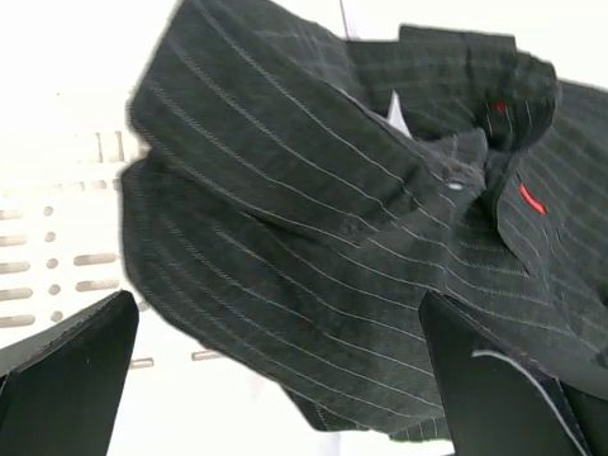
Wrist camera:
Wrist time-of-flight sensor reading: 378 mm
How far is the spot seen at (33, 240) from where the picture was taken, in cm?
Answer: ~33.5 cm
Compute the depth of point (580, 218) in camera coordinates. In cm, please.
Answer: ~32.2 cm
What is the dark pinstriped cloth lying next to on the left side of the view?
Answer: It is next to a pale plastic-looking surface with rows of holes and slots.
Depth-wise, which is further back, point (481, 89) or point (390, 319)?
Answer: Point (481, 89)
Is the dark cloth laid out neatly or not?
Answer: No, it's crumpled and loosely folded
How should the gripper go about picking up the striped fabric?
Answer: Pinch a raised fold of the cloth gently and lift slowly so it doesn't snag or slip.
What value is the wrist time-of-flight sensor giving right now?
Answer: The wrist time-of-flight sensor reads 378 mm.
